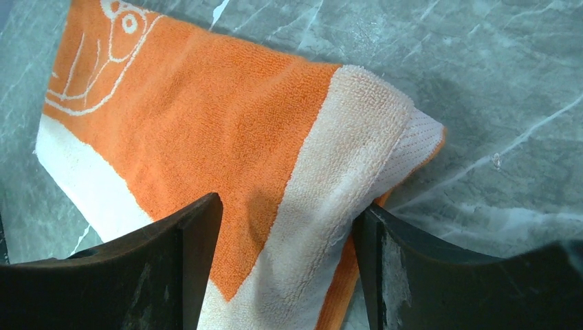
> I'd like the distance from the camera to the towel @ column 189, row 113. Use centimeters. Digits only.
18.9
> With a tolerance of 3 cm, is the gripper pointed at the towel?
no
